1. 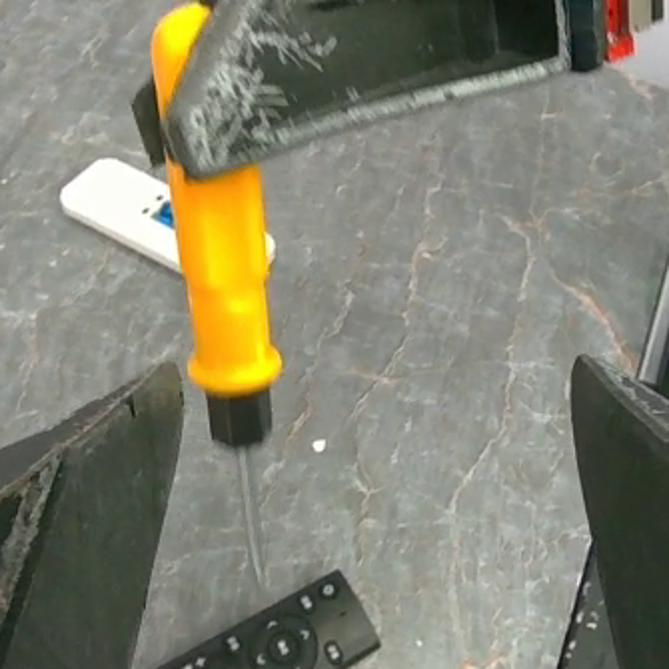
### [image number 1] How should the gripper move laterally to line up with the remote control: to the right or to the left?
left

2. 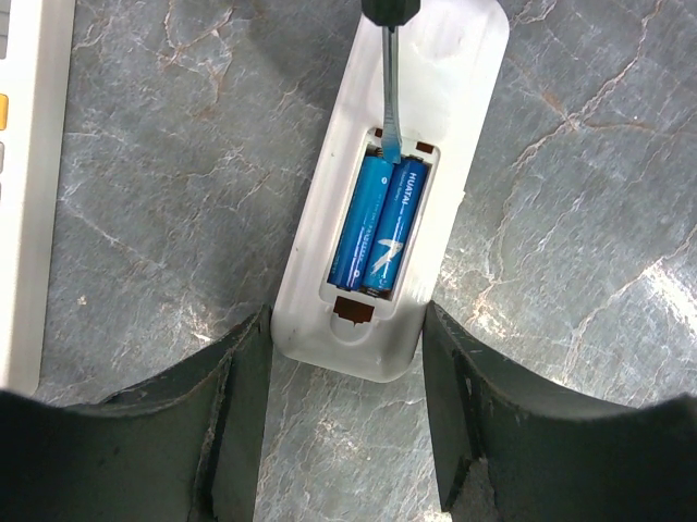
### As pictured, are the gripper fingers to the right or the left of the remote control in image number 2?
left

